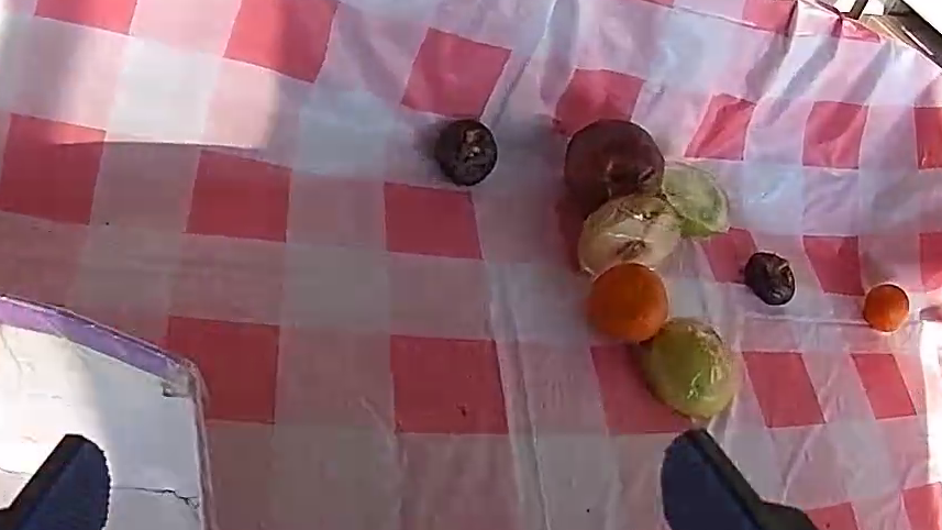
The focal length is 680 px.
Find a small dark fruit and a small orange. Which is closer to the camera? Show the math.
Small dark fruit: pixel (466, 151), depth ≈ 41.3 cm
Small orange: pixel (624, 305), depth ≈ 35.3 cm
Comparison: 35.3 < 41.3
Answer: small orange
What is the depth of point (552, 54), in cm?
40.8
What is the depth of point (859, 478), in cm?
33.7
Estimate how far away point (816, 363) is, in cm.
39.4
